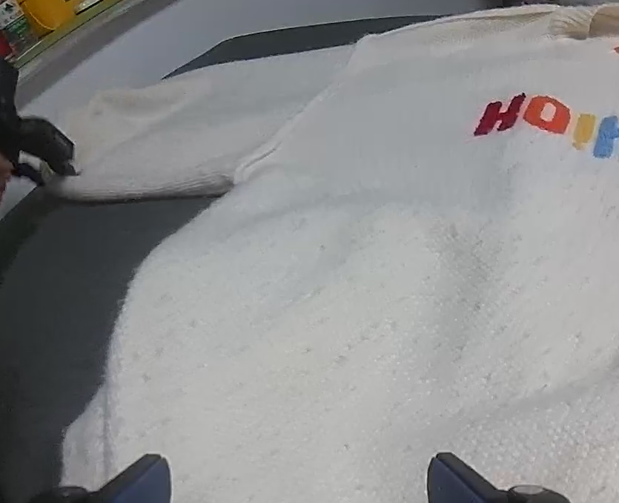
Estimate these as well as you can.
**the depth at the surface at (353, 155), in centimeters? Roughly is fine. Leave out the unit.**
37

**What's the depth of the surface at (407, 199) in this frame, in centimeters? Roughly is fine. Leave out the unit.**
31

**Quick one: depth of the surface at (356, 58), in centimeters? Roughly is fine. Leave out the unit.**
52

**What's the camera's distance to the surface at (558, 130), in centimeters? Roughly is fine. Leave out the unit.**
32

**How far away does the surface at (343, 166) sit from the point where this was shot, in centimeters? Roughly is fine. Leave out the unit.**
36

**How far does the camera sit from the surface at (345, 251), in centimeters? Roughly is fine. Leave out the unit.**
28

